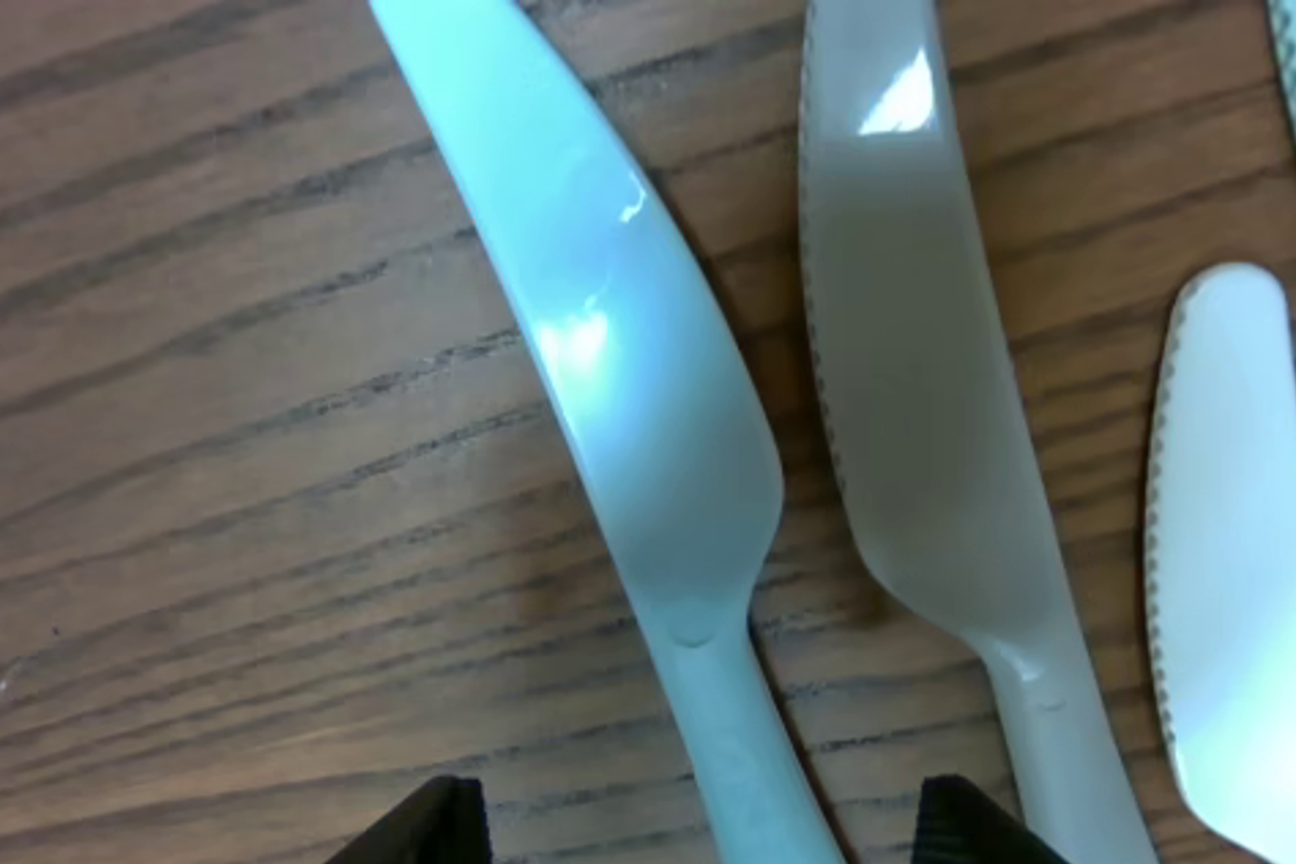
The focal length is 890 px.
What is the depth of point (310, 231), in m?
0.099
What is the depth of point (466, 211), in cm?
9.8
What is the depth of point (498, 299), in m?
0.101
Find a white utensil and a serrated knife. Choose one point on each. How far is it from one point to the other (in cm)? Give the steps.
White utensil: pixel (1256, 701), depth: about 11.7 cm
Serrated knife: pixel (917, 378), depth: about 10.2 cm
Offset in the image plane: about 6.4 cm
Depth offset = 11.7 - 10.2 = 1.5 cm
Straight-line distance = sqrt(offset in the image plane^2 + depth offset^2) = sqrt(6.4^2 + 1.5^2) = 6.6 cm
